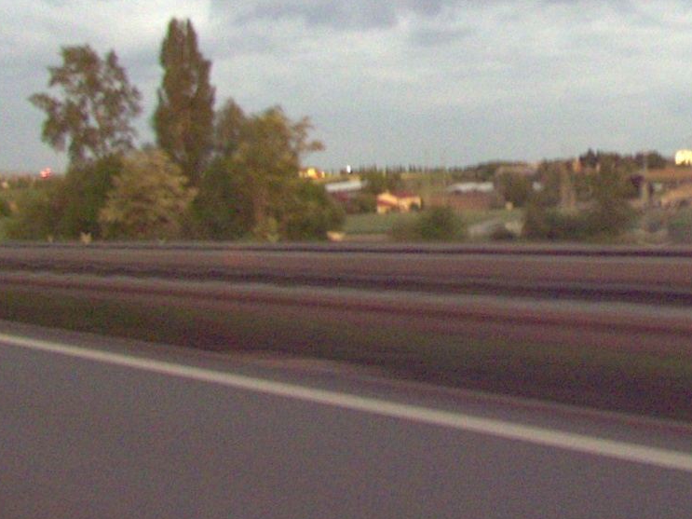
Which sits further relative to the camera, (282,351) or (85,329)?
(85,329)

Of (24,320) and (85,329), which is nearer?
(85,329)

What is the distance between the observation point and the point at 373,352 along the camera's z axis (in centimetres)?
1084

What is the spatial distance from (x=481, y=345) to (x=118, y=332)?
7.42 m

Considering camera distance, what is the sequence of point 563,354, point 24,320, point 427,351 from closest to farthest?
1. point 563,354
2. point 427,351
3. point 24,320

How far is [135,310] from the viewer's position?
15.0 metres

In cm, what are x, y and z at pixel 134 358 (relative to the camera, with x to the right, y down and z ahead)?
(-251, 116, 1219)

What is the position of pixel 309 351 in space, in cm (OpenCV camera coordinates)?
(-38, 105, 1138)

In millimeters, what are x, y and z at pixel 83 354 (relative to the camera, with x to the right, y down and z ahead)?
(-3211, 1146, 12684)

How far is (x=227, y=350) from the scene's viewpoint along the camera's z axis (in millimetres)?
11495

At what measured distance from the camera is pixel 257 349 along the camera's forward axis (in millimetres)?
11758

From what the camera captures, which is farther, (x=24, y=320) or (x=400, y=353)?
(x=24, y=320)

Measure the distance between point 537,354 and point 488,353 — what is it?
1.08m

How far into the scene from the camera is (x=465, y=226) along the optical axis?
228 feet

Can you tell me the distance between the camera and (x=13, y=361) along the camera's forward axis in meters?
12.2

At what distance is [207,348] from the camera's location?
12039mm

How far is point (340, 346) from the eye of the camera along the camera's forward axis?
11.6 meters

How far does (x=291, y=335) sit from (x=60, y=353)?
2.87 m

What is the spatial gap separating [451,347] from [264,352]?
8.21 ft

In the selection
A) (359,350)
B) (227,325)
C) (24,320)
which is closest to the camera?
(359,350)

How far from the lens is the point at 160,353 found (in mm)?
12284

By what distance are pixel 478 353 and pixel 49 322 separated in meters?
8.63

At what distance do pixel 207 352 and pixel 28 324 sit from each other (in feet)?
18.5
